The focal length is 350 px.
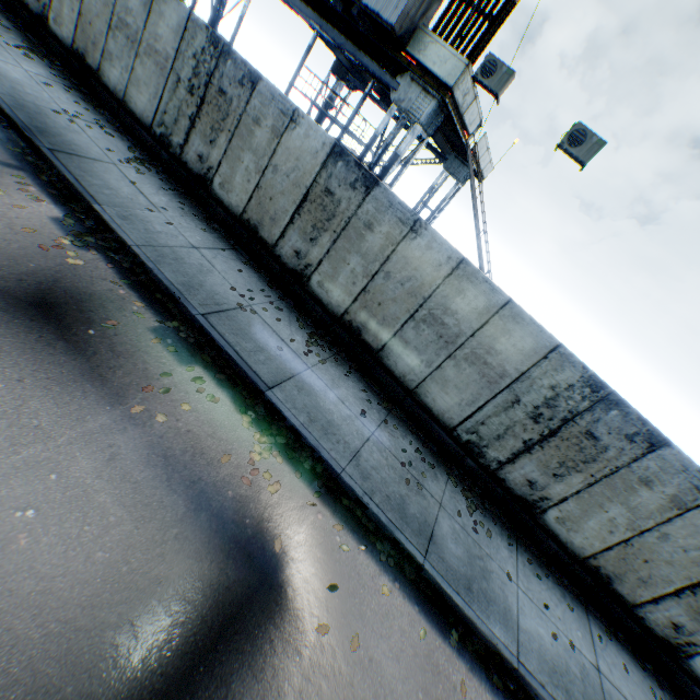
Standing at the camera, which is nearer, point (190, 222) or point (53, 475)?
point (53, 475)

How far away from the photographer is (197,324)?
6215mm

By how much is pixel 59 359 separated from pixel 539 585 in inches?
352

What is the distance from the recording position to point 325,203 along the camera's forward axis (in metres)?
7.87

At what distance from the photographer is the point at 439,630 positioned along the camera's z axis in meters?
4.98

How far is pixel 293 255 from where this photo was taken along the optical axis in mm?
8500

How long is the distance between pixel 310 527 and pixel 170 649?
2034 mm

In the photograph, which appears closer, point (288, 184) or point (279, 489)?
point (279, 489)

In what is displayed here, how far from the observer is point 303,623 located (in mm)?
3967

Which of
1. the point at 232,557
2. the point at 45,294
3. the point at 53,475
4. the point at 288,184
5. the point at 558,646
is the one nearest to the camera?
the point at 53,475

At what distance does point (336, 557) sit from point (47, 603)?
309 centimetres

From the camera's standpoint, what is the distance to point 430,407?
7941 millimetres

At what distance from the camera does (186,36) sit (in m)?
8.34

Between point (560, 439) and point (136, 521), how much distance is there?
7223 mm

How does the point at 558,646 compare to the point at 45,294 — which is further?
the point at 558,646

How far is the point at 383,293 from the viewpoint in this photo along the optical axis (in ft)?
25.6

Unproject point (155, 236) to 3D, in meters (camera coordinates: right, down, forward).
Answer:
(-3.96, -2.31, 7.13)

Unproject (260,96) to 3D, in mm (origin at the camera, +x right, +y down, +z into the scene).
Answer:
(-2018, -5731, 7922)

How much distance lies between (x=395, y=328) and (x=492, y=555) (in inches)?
190

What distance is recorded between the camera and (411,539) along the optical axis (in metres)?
5.61

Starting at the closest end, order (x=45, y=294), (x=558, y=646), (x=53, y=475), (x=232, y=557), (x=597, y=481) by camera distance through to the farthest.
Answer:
(x=53, y=475) → (x=232, y=557) → (x=45, y=294) → (x=558, y=646) → (x=597, y=481)

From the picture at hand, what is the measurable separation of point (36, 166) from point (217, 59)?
4.60 metres

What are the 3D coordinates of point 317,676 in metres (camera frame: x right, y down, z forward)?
(-0.34, 3.45, 3.70)
